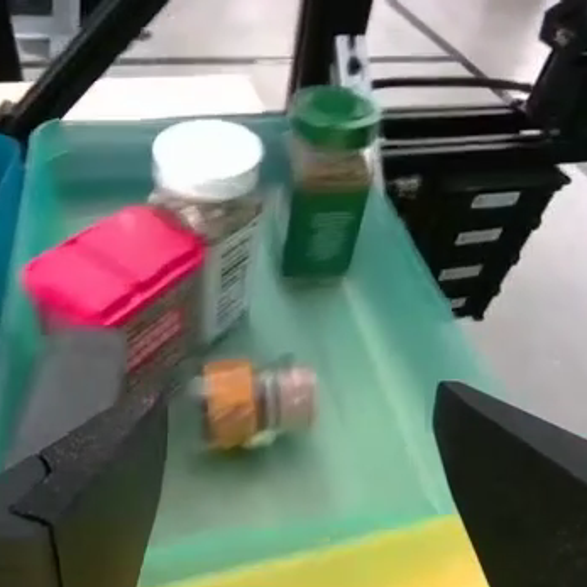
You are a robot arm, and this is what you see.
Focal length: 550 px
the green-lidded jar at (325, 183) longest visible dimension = 0.105 m.
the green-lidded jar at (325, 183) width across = 0.042 m.
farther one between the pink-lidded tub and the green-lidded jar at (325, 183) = The green-lidded jar.
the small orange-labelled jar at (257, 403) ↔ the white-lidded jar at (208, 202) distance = 0.088 m.
